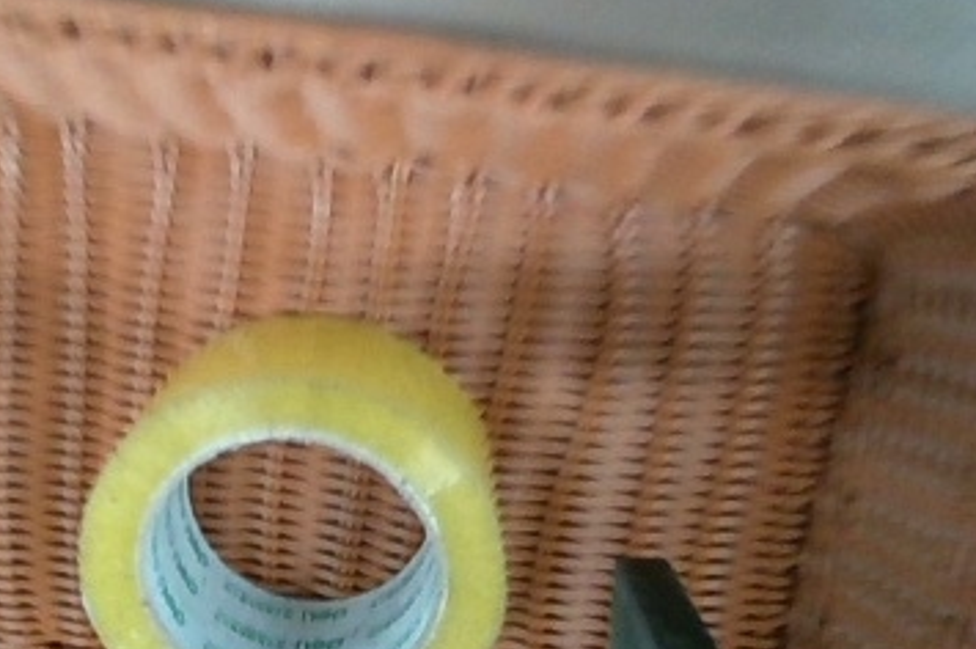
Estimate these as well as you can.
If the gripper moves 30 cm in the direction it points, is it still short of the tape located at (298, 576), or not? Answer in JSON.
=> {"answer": false}
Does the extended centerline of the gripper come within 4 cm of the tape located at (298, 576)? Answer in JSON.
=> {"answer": false}
